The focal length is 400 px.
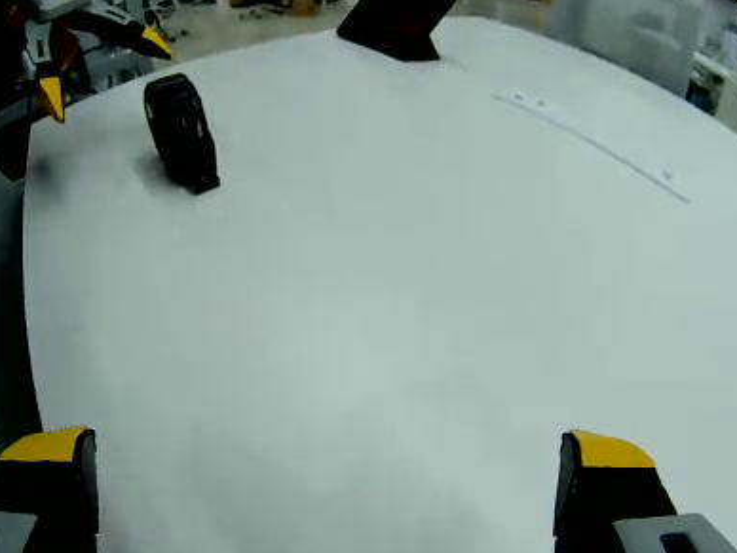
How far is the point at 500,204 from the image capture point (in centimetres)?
30.5

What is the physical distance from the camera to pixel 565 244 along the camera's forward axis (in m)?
0.278

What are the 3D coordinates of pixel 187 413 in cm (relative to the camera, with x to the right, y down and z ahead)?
(-8.9, 7.1, 18.1)

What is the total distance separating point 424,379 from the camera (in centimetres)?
20.4

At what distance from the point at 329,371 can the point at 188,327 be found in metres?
0.086

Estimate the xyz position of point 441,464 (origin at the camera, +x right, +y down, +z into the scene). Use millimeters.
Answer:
(35, 88, 172)

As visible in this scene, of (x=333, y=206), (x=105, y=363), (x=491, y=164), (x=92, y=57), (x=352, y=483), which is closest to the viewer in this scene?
(x=352, y=483)

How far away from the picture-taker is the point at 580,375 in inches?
8.07

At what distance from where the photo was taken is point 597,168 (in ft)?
1.168

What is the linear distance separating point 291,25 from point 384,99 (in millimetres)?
3531

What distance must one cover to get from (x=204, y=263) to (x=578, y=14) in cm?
122.9

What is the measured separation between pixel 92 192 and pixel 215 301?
0.648ft

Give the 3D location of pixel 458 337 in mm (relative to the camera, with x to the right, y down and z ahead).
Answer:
(51, 35, 222)

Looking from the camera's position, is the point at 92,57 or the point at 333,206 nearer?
the point at 333,206

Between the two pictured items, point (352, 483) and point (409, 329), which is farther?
point (409, 329)

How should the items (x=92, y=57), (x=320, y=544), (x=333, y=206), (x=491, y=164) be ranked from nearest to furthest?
(x=320, y=544) → (x=333, y=206) → (x=491, y=164) → (x=92, y=57)

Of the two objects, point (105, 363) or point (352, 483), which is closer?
point (352, 483)

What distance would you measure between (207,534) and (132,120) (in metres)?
0.475

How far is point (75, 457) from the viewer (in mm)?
78

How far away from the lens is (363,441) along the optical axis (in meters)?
0.179

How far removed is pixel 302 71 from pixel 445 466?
50.1cm

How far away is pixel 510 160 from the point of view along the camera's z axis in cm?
35.0

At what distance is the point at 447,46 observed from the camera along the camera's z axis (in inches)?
23.64
